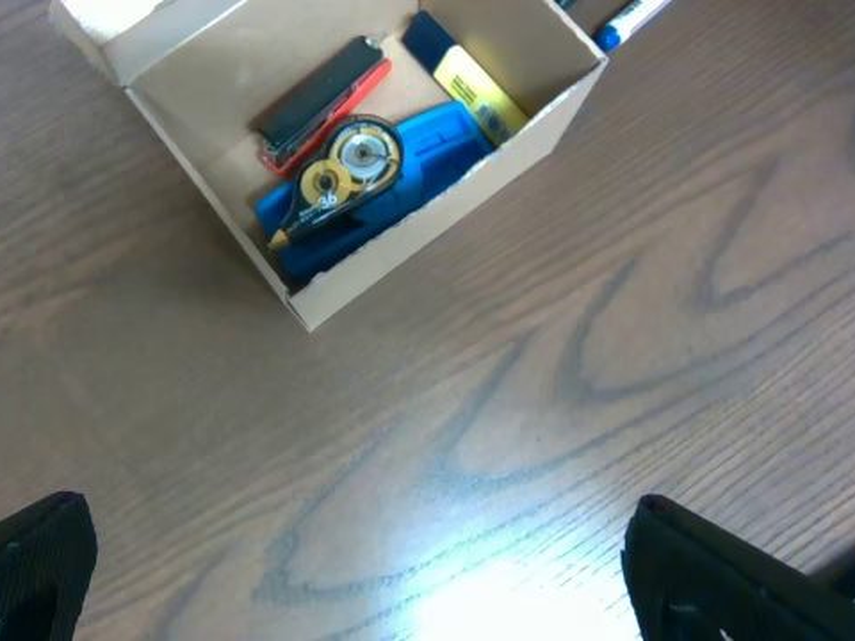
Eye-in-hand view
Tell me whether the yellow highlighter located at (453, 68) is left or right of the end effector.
I'm going with right.
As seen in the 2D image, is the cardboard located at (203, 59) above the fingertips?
Yes.
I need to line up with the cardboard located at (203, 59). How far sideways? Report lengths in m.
Around 0.078 m left.
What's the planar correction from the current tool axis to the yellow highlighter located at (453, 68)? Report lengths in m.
The gripper should go 0.062 m right and 0.056 m up.
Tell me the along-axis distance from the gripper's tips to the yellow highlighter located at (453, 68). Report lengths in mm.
Roughly 323 mm.
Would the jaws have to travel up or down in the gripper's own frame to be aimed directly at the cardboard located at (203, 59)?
For pointing at the cardboard located at (203, 59), the required vertical shift in gripper coordinates is up.
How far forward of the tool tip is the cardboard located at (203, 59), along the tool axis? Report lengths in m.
The cardboard located at (203, 59) is 0.262 m ahead.
